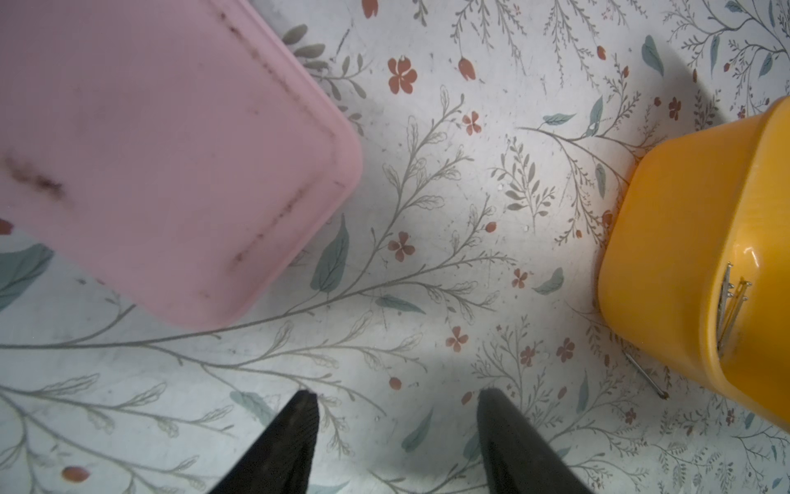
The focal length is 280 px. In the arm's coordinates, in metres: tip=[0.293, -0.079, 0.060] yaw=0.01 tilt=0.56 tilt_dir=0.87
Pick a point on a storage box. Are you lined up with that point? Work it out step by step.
Storage box: at (683, 239)
Where the gripper would land: (358, 348)
Gap right in the image ≈ 0.172 m
Gap up in the image ≈ 0.050 m
Image right, in the arm's axes = (cos(yaw), sin(yaw)) = (cos(0.01), sin(0.01)) = (1.000, 0.010)
Image up, in the arm's axes = (-sin(yaw), cos(yaw)) = (-0.010, 1.000)
Move = gap right × image right + gap up × image up = 0.172 × (1.000, 0.010) + 0.050 × (-0.010, 1.000) = (0.171, 0.052) m
Target = tip + move = (0.293, -0.079) + (0.171, 0.052) = (0.464, -0.027) m
Length of the move = √(0.171² + 0.052²) = 0.179 m
Lined up (within 0.02 m)? 0.179 ≥ 0.02, so no
